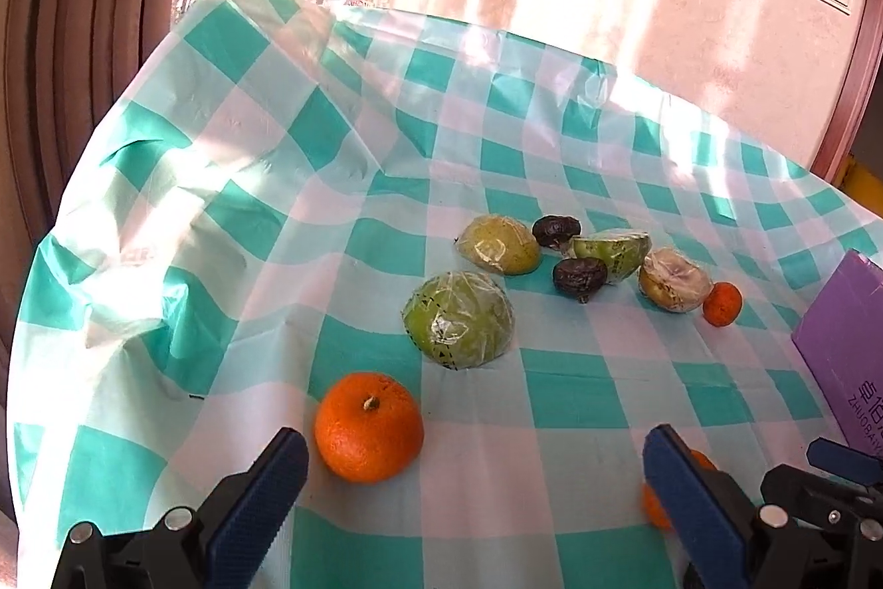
right or left: where does the green round fruit at (620,246) have to go to get to the plastic-wrapped green fruit at (458,316)? Answer: left
At a 4 inches opening, is the plastic-wrapped green fruit at (458,316) narrow enough for the gripper fingers? (Y/N) Answer: Y
From the camera's view, to reach the green round fruit at (620,246), which way must the small orange at (370,424) travel horizontally? Answer: right
The direction from the green round fruit at (620,246) to the small orange at (370,424) in the image: down or up? Answer: down
Picture-wise, does getting the plastic-wrapped green fruit at (458,316) to the small orange at (370,424) require moving it down or up? Answer: down
